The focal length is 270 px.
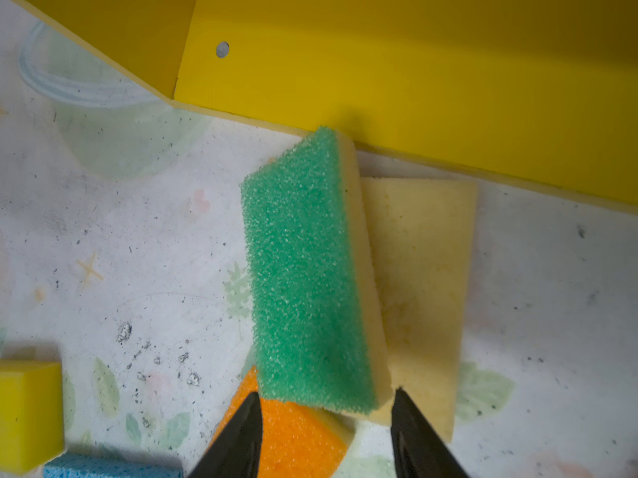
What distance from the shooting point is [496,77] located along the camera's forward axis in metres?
0.131

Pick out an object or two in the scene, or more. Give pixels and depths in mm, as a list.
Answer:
- green-topped sponge [311,269]: 121 mm
- pale tan sponge [422,269]: 127 mm

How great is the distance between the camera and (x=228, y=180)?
0.615 feet

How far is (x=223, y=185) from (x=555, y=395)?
0.720ft

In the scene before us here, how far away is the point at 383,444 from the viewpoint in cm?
14.7

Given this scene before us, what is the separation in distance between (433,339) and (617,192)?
99 millimetres

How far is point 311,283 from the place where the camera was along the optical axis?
120mm

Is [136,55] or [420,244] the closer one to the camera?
[420,244]

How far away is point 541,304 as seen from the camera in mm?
128

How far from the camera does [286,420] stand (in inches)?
5.72

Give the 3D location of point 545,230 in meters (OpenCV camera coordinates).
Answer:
(0.113, -0.004, 0.130)

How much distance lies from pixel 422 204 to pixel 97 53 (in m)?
0.184

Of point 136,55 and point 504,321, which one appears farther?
point 136,55

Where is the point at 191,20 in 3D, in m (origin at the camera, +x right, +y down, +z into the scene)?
(-0.084, -0.136, 0.188)

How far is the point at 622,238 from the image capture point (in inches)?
4.74

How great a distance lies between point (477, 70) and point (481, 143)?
0.034 m

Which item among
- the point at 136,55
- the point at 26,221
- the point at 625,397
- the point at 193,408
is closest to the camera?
the point at 625,397

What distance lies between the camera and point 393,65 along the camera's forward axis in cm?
14.6
